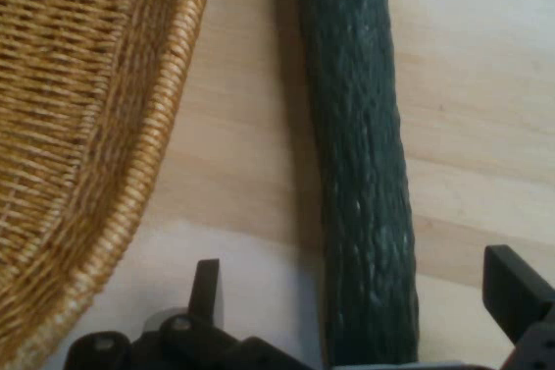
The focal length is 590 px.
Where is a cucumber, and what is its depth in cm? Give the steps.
Location: (371, 313)
Edge pixels: (318, 153), (401, 146)
Span in pixels = sqrt((401 - 318)^2 + (153 - 146)^2) = 83 px
Actual span: about 3.1 cm
Distance from the camera = focal length * actual span / span in pixels = 590 * 3.1 / 83 = 22.0 cm
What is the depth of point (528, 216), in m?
0.250
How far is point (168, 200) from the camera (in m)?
0.251
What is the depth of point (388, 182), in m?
0.219
